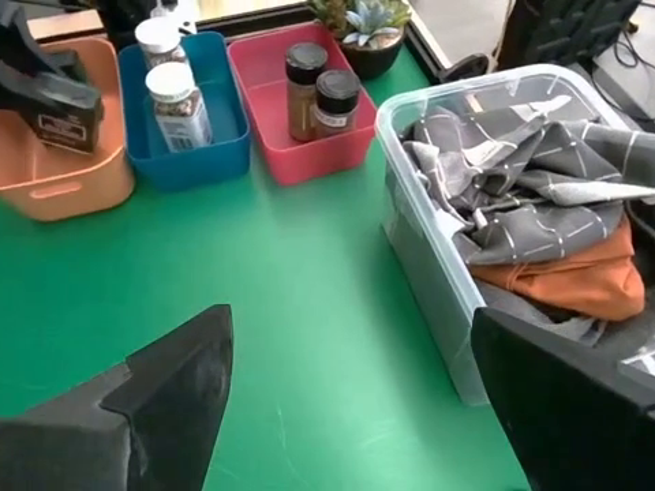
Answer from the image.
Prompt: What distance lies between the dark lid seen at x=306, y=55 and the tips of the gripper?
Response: 41.0 centimetres

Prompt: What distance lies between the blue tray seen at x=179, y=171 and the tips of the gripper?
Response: 40.7 centimetres

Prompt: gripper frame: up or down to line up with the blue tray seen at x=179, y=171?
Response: down

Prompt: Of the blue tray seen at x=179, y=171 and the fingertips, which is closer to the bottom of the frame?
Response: the fingertips

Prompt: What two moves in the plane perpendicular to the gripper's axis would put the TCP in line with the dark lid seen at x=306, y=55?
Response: 1.9 centimetres left / 8.2 centimetres up

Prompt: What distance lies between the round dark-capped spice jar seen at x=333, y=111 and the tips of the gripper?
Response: 36.7 centimetres

